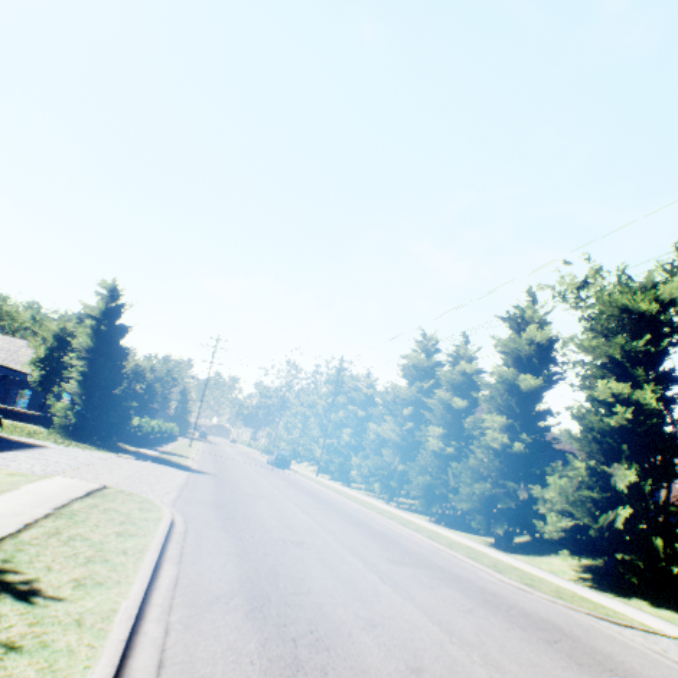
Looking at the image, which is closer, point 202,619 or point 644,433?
point 202,619

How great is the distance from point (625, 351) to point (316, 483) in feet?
74.5

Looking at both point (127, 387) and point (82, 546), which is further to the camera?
point (127, 387)

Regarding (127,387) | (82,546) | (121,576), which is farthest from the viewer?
(127,387)

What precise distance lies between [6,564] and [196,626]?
2.47m

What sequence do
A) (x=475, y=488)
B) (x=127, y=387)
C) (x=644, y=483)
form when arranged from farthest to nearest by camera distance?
(x=127, y=387) > (x=475, y=488) > (x=644, y=483)

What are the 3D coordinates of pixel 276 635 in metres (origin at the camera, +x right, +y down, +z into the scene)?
(-0.76, 3.58, 5.24)

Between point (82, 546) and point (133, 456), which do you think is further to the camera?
point (133, 456)

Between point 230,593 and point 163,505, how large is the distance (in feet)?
18.7

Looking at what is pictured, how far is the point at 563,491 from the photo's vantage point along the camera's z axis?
15.4 m

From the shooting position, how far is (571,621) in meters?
9.32

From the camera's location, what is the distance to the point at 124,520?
28.7ft

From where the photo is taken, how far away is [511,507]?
2003 centimetres

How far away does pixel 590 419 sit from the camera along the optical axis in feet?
50.8

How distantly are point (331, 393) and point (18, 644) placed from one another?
49.2 meters

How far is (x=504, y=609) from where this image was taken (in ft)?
29.4

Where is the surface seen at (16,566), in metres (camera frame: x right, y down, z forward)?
(-3.92, 2.78, 5.19)

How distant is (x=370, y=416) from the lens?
1631 inches

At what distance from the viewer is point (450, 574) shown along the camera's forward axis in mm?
11341

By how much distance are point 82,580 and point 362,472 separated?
31.0 meters

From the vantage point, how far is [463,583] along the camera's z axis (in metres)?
10.6

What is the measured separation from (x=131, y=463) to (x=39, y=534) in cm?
1387

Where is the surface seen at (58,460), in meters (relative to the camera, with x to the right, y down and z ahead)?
(-10.00, 4.39, 15.57)
